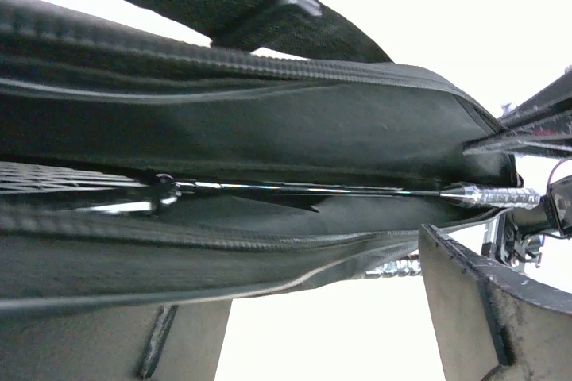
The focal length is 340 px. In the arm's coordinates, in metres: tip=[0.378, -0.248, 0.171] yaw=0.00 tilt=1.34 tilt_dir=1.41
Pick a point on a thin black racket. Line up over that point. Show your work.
Thin black racket: pixel (305, 188)
Spot straight below the gripper: (218, 282)
Gap right in the image ≈ 0.013 m
Gap up in the image ≈ 0.043 m
Image right, in the arm's axes = (cos(yaw), sin(yaw)) = (cos(0.00), sin(0.00)) = (1.000, 0.000)
Image up, in the arm's axes = (-sin(yaw), cos(yaw)) = (0.000, 1.000)
Move = gap right × image right + gap up × image up = 0.013 × (1.000, 0.000) + 0.043 × (0.000, 1.000) = (0.013, 0.043) m
Goal = tip + move = (0.378, -0.248) + (0.013, 0.043) = (0.391, -0.205) m
Distance to move = √(0.013² + 0.043²) = 0.045 m
Lined up already (within 0.02 m)? 0.045 ≥ 0.02, so no
